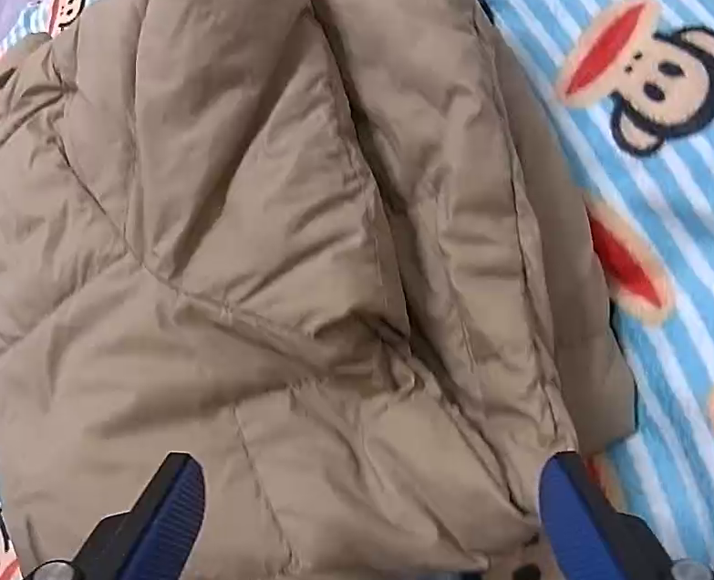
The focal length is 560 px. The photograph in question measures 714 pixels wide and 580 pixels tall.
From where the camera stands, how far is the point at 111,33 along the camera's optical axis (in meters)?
0.20

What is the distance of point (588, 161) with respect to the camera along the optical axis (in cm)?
21.7

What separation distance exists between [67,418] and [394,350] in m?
0.12

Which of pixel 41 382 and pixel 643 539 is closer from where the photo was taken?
pixel 643 539

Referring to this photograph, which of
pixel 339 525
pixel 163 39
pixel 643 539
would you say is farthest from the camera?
pixel 163 39

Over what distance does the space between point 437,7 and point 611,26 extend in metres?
0.10

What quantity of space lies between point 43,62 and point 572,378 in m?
0.29

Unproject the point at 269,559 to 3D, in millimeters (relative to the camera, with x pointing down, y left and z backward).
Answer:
(78, 26, -147)

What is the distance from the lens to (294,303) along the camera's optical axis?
163 mm

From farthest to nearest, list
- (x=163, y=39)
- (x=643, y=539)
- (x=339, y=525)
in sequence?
1. (x=163, y=39)
2. (x=339, y=525)
3. (x=643, y=539)

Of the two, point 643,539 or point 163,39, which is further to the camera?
point 163,39

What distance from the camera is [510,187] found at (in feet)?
0.54

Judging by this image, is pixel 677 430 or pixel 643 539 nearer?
pixel 643 539

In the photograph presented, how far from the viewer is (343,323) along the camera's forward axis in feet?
0.53

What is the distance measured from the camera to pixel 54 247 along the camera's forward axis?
20.2 cm

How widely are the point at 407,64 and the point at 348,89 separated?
0.03 metres

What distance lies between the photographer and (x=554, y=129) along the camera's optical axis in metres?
0.23

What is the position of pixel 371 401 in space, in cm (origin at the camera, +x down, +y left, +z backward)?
(3.4, -0.4, -16.8)

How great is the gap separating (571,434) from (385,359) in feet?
0.20

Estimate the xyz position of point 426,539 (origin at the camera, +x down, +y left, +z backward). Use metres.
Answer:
(0.069, -0.019, -0.144)

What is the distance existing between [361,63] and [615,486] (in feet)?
0.59

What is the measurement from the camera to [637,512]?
17.2cm

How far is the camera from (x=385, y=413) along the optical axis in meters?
0.16
